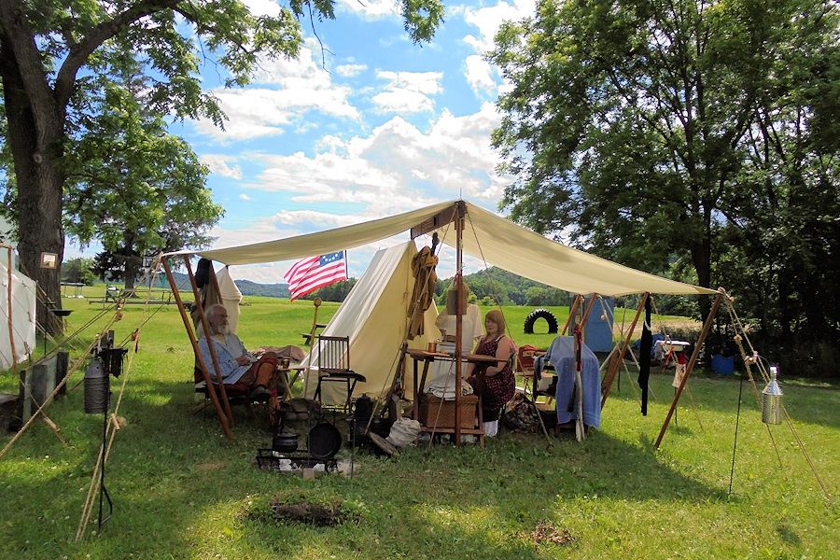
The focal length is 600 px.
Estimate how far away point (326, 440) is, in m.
4.164
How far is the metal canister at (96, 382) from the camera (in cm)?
316.2
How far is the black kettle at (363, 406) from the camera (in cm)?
485.9
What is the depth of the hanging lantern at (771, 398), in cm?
357.6
